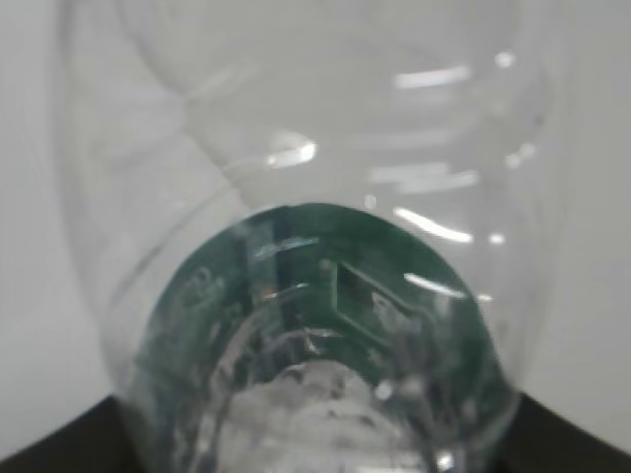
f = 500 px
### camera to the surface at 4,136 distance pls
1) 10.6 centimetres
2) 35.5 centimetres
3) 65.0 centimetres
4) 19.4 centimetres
2)

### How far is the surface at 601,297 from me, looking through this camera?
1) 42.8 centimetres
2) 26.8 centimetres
1)

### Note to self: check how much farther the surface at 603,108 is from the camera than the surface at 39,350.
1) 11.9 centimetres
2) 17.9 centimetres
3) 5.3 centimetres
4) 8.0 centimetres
1)

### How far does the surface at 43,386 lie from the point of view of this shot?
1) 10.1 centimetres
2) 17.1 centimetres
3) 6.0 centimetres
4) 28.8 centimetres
4)

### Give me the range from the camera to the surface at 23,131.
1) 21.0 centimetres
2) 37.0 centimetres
2)

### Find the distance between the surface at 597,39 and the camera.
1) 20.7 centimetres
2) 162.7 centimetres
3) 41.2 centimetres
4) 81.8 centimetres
3)

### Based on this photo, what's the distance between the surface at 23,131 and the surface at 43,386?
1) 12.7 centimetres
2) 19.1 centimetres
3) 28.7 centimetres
2)

